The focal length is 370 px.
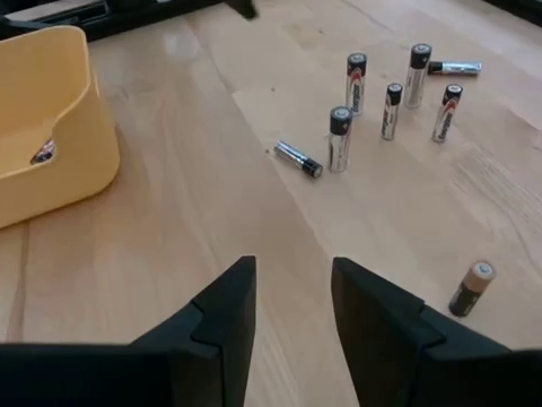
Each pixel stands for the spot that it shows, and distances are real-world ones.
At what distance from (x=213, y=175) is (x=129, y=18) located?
30.7 centimetres

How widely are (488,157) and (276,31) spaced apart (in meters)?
0.269

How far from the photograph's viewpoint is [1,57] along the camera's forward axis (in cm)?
29.1

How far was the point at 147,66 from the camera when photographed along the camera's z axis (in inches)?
15.68

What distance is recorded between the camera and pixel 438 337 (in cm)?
6.2

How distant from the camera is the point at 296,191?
0.259m

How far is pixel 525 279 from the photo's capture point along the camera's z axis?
0.657 feet

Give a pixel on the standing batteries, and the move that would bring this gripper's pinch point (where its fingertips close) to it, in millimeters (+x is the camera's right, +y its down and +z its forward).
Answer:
(339, 138), offset (37, -61, 131)

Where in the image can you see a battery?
(470, 287)

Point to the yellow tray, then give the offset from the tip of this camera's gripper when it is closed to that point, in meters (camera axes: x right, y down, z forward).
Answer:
(79, 158), offset (-0.138, -0.049, 0.135)

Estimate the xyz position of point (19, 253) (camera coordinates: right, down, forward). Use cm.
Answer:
(-17.7, 3.5, 25.1)

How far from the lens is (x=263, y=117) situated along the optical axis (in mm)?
318

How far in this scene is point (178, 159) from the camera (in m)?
0.295

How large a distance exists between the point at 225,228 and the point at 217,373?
19.3cm

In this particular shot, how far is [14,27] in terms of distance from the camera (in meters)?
0.413

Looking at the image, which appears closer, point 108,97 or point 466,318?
point 466,318

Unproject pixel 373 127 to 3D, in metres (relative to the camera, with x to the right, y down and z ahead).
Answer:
(0.081, -0.061, 0.293)

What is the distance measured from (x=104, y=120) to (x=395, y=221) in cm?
21.4

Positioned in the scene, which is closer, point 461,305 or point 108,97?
point 461,305

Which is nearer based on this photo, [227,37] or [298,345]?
[298,345]
